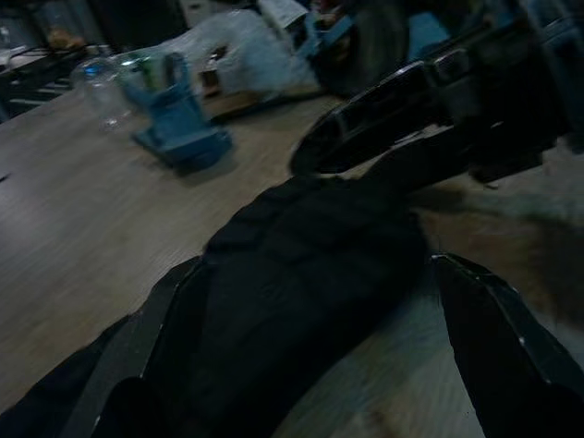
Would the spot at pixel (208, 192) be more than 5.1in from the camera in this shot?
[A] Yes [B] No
[A]
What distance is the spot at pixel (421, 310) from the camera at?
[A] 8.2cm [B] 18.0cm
[B]
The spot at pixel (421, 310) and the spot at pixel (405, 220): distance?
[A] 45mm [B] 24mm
[A]
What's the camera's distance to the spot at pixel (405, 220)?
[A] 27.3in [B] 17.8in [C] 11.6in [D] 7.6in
[D]
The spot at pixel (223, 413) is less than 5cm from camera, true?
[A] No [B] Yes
[A]
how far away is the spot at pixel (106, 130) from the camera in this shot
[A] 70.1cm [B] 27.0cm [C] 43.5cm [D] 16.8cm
[C]
